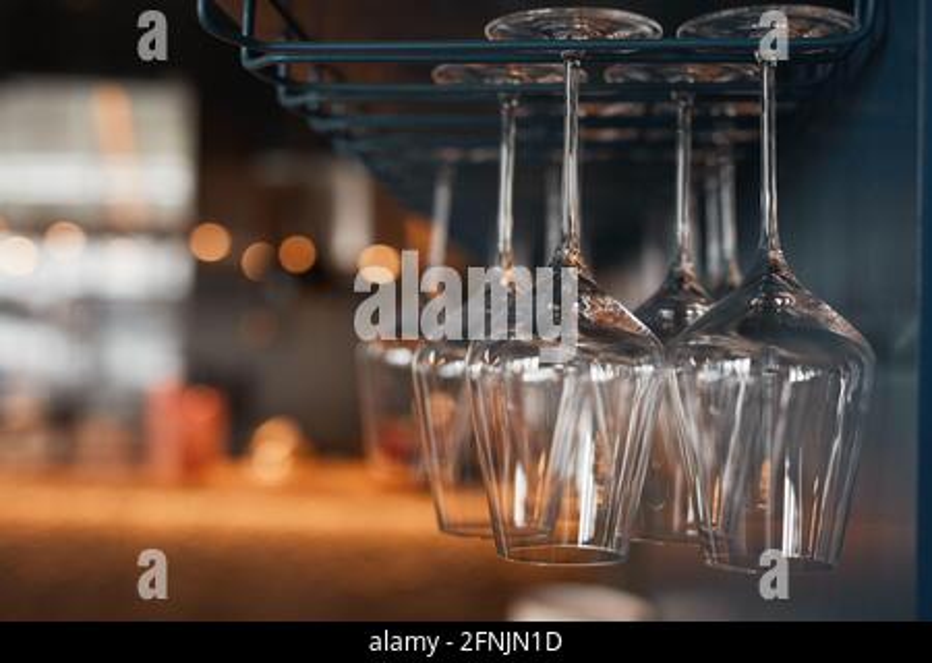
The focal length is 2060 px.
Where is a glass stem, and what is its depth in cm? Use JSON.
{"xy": [572, 166], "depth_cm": 86.0}
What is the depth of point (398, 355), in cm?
123.2
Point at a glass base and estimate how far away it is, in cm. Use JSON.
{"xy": [574, 25], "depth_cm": 84.4}
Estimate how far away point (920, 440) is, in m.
0.893
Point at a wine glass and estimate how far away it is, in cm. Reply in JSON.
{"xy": [576, 390], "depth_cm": 83.1}
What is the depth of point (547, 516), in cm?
85.9
